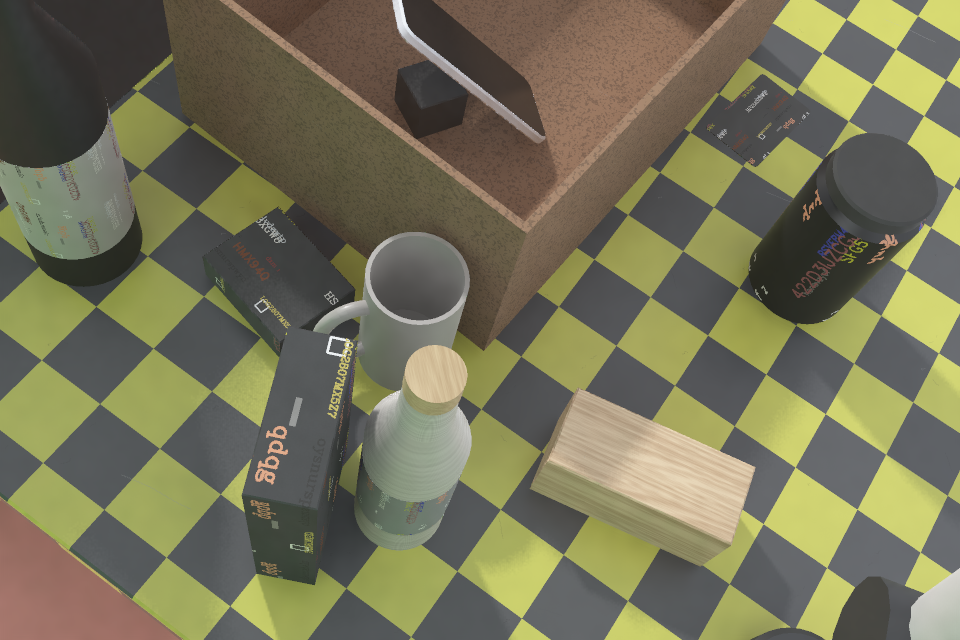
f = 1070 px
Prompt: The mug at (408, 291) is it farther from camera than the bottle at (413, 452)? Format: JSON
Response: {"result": true}

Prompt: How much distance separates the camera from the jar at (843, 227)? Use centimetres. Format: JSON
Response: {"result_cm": 70.6}

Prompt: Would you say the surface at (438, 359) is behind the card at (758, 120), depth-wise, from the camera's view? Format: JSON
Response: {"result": false}

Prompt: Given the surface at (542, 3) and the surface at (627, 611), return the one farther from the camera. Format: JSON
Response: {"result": "surface at (542, 3)"}

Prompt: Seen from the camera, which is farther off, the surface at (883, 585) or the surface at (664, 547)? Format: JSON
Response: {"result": "surface at (664, 547)"}

